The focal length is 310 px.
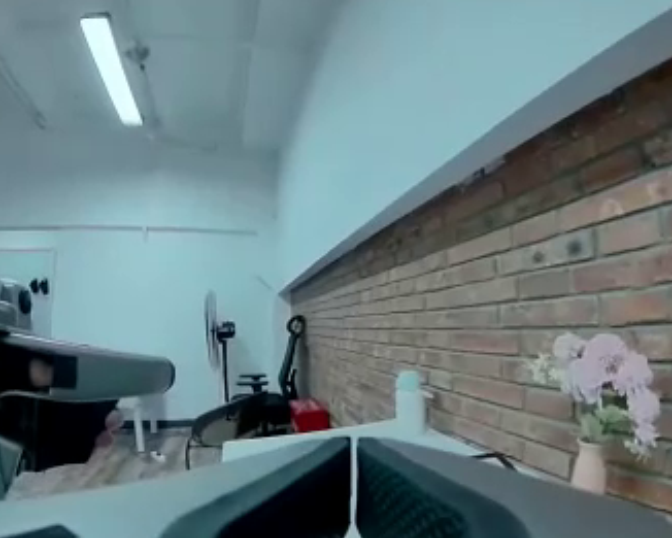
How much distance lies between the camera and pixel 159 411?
2.75 meters

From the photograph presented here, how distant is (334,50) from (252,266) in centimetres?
228.0

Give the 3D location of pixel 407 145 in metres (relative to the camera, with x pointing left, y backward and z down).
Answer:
(-0.189, -0.792, -0.335)

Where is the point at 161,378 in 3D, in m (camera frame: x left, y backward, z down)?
(0.116, -0.187, 0.071)

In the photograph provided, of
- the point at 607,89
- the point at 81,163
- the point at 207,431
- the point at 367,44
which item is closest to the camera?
the point at 607,89

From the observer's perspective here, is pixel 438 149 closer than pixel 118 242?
Yes

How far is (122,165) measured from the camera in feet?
9.87

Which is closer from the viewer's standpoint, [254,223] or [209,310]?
[209,310]

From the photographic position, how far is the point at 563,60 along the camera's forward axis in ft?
1.12

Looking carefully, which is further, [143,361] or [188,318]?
[188,318]

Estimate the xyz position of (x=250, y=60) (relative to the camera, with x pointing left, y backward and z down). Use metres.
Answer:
(0.694, -2.177, -1.643)

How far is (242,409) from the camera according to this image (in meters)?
1.84

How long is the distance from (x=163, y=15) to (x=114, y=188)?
6.401ft

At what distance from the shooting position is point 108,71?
177.0 centimetres

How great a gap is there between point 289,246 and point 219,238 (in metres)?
1.10

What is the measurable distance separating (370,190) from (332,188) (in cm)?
45.2

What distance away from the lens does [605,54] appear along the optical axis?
287 mm

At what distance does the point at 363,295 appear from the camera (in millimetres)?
1426

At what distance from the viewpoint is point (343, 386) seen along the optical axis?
1657 millimetres

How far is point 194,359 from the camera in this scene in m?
2.94

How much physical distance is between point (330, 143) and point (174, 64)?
70.87 inches

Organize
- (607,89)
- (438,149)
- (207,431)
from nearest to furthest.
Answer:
(607,89) → (438,149) → (207,431)

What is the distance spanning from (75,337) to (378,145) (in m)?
3.41
